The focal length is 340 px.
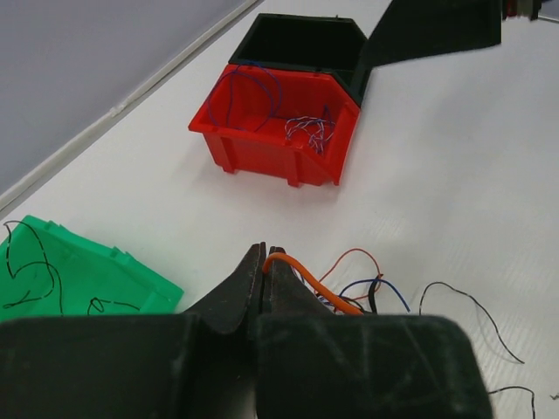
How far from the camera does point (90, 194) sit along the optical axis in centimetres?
46.4

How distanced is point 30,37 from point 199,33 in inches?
11.29

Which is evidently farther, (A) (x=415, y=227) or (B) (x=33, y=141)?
(B) (x=33, y=141)

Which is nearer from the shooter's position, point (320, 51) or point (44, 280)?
point (44, 280)

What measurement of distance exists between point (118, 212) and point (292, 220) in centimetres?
22.8

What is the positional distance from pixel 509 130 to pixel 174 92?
49.0 centimetres

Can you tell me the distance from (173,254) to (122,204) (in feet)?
0.37

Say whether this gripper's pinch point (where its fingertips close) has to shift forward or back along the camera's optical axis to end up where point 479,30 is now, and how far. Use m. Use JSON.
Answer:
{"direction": "forward", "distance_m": 0.028}

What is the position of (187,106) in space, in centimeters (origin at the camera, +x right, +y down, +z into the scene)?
(-14.8, -16.8, 53.2)

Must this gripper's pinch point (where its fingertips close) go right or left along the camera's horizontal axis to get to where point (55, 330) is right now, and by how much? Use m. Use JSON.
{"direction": "left", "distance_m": 0.017}

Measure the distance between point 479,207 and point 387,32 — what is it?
10.36 inches

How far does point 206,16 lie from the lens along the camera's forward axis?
63.1 centimetres

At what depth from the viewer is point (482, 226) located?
14.50 inches

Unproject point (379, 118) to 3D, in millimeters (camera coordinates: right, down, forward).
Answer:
(134, -132, 469)

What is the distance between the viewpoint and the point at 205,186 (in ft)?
1.46

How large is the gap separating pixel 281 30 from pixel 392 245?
357 millimetres

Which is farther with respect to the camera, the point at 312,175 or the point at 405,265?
the point at 312,175

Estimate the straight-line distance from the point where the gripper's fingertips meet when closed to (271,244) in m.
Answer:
0.24

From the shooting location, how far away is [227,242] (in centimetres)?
39.9

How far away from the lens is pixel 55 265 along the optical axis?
387 mm

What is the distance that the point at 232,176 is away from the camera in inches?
17.62

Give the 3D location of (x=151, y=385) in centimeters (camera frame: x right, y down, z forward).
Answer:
(-1.2, 1.5, 3.0)

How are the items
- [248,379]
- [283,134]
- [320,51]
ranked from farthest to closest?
[320,51] > [283,134] > [248,379]

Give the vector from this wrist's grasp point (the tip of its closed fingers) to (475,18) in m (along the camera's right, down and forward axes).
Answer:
(0.106, -0.118, 0.026)

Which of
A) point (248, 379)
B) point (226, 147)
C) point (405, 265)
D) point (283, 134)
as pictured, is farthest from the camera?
point (283, 134)

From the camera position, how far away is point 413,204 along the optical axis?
39.3 cm

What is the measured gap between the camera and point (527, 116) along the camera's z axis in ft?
1.44
